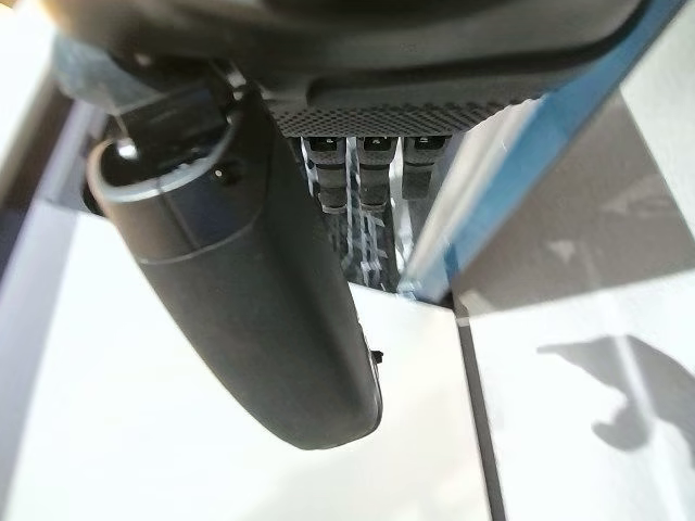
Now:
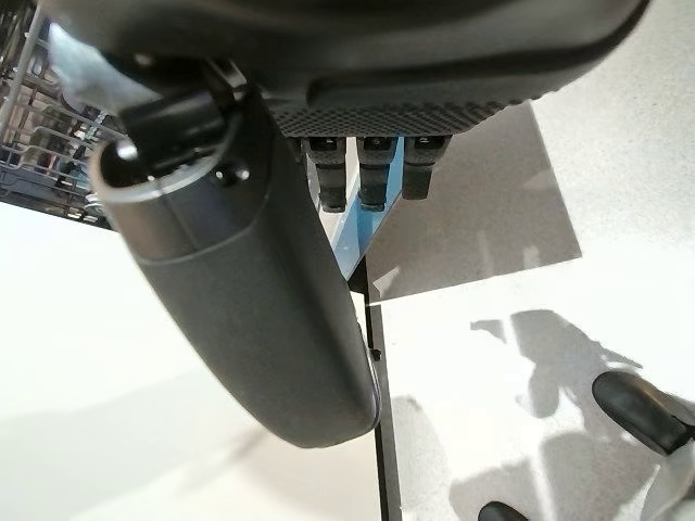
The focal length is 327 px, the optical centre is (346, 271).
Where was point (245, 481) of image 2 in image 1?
[360, 493]
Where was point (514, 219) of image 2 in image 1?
[618, 227]
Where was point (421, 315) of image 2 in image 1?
[514, 332]
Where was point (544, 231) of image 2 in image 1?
[656, 239]
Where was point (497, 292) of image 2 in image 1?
[605, 306]
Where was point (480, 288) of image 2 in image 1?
[583, 302]
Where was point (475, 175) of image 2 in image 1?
[566, 183]
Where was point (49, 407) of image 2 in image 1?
[208, 414]
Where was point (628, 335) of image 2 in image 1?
out of view
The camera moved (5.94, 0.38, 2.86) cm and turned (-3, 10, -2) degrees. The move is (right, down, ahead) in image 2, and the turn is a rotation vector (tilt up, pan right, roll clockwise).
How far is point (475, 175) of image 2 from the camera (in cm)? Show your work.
In image 1: (566, 183)
Lens distortion: small
With the camera's turn undone = (566, 183) rotated by (3, -10, 2) degrees = (496, 180)
Disparity in x = 496 - 475 = 21 px
Pixels from centre = 496 - 346 = 150 px
Depth = (focal length × move right - pixels from centre × move ahead) / disparity = (327 × 5.94 - 150 × 2.86) / 21 = (1942.38 - 429) / 21 = 1513.38 / 21 = 72.1 cm
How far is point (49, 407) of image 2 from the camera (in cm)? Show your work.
In image 1: (208, 414)
Lens distortion: small
With the camera's turn undone = (208, 414) rotated by (3, -10, 2) degrees = (134, 400)
Disparity in x = 134 - 49 = 85 px
Pixels from centre = 134 - 346 = -212 px
Depth = (focal length × move right - pixels from centre × move ahead) / disparity = (327 × 5.94 - (-212) × 2.86) / 85 = (1942.38 - (-606.32)) / 85 = 2548.7 / 85 = 30.0 cm
